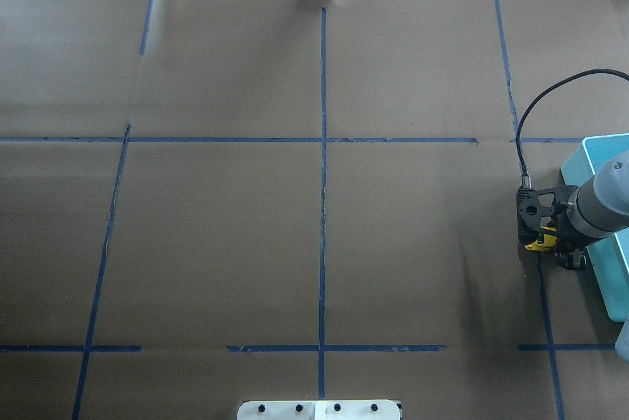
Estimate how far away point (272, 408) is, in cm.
70.7
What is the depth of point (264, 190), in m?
0.858
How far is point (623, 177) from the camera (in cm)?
47.0
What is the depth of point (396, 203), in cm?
85.6
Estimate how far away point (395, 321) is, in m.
0.776
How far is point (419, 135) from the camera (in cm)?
90.1
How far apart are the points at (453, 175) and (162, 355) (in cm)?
62.7
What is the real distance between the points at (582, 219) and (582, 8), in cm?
70.1
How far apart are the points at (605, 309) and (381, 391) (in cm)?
42.4
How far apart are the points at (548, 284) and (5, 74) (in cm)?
117.7
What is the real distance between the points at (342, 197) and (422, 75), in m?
0.330
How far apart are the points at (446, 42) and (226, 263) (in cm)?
66.8
